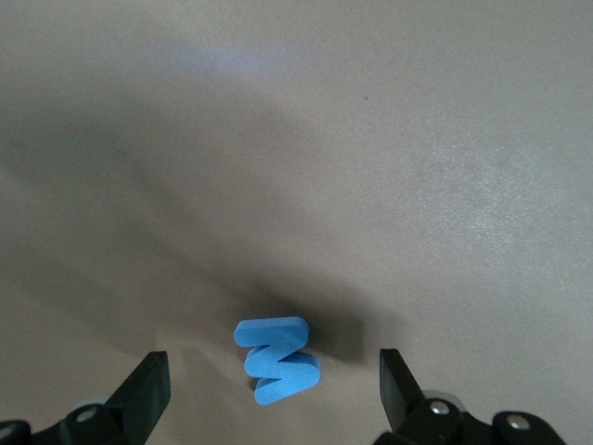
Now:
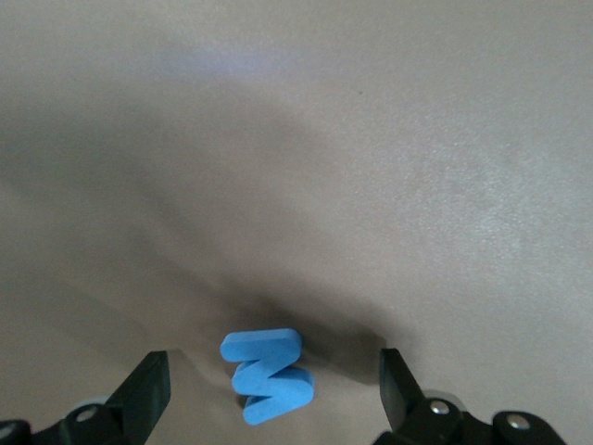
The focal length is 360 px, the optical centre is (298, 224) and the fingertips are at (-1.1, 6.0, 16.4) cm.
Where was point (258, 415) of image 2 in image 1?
[267, 396]
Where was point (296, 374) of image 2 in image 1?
[303, 358]
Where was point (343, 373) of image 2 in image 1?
[346, 357]
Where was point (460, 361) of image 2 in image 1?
[455, 347]
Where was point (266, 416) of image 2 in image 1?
[275, 397]
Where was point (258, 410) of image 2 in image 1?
[268, 391]
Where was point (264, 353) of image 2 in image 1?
[274, 339]
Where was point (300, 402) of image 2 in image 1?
[307, 384]
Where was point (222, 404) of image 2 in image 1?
[234, 386]
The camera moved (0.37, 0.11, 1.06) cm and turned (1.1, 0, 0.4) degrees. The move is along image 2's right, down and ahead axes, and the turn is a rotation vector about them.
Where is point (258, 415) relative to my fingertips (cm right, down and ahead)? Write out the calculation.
Same point in image 1: (267, 396)
Lens distortion: small, but the point shifts too little to triangulate reliably
Depth ≈ 14.6 cm
Right of the camera ≈ -1.7 cm
Down from the camera ≈ 7.9 cm
From the fingertips = (right, down, depth) - fingertips = (-1.7, 7.9, 14.6) - (-1.1, 6.0, 16.4) = (-0.6, 1.9, -1.8) cm
Between the fingers? maybe
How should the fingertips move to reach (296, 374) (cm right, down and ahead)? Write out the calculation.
Same point in image 1: (303, 358)
Lens distortion: small
Without the rotation = (303, 358) rotated by (-1.1, 0, -0.4) degrees = (304, 366)
Parallax in x = 304 - 296 = 8 px, too small to triangulate
Depth ≈ 14.6 cm
Right of the camera = (x - centre x) × depth / focal length = (296 - 298) × 14.6 / 360 = -0.1 cm
Down from the camera = (y - centre y) × depth / focal length = (374 - 224) × 14.6 / 360 = 6.1 cm
From the fingertips = (right, down, depth) - fingertips = (-0.1, 6.1, 14.6) - (-1.1, 6.0, 16.4) = (1.0, 0.1, -1.8) cm
Between the fingers? yes
